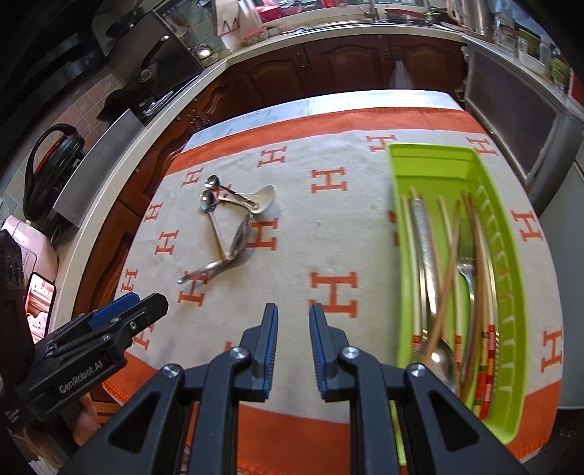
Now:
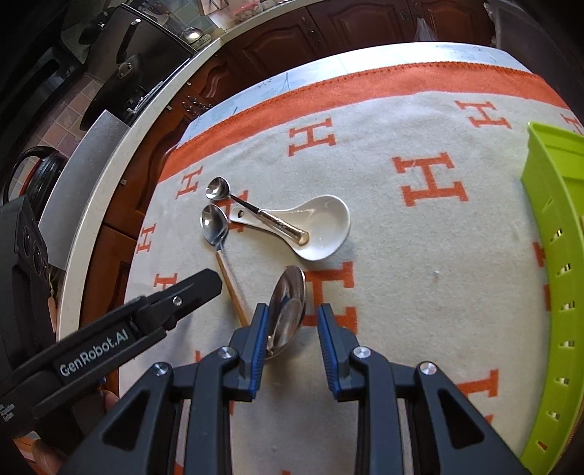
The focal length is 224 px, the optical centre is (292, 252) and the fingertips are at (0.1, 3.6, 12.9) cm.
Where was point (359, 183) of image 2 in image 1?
[290, 182]
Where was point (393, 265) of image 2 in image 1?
[297, 218]
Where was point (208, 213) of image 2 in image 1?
[206, 194]
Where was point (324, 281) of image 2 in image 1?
[263, 226]
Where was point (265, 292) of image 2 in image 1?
[232, 233]
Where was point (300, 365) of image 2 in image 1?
[245, 267]
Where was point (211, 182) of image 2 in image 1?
[209, 177]
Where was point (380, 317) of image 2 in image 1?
[287, 241]
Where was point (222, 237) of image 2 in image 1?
[212, 208]
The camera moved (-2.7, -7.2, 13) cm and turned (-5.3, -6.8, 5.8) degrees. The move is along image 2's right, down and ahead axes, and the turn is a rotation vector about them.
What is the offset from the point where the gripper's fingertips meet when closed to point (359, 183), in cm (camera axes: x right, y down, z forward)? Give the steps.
In image 1: (290, 182)
Lens distortion: too large to triangulate
Depth by eye ≈ 14.9 cm
Right of the camera ≈ 4.8 cm
Down from the camera ≈ -4.9 cm
Offset = (right, down, depth) − fingertips = (4.8, -4.9, 14.9) − (0.1, 3.6, 12.9) = (4.7, -8.5, 2.0) cm
Between the fingers? no
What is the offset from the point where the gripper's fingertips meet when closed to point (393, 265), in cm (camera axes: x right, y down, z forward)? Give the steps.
In image 1: (297, 218)
Lens distortion: small
Without the rotation = (297, 218) rotated by (5.3, 6.8, -5.8) degrees = (319, 194)
Shift in x = 319 − 393 = -74 px
Pixels from centre = 319 − 292 = 27 px
Depth = (focal length × move right − pixels from centre × move ahead) / shift = (224 × (-2.7) − 27 × 13) / (-74) = (-604.8 − 351) / (-74) = -955.8 / (-74) = 12.9 cm
Right of the camera ≈ 6.3 cm
Down from the camera ≈ 0.8 cm
Offset = (right, down, depth) − fingertips = (6.3, 0.8, 12.9) − (0.1, 3.6, 12.9) = (6.2, -2.8, 0.0) cm
Between the fingers? no
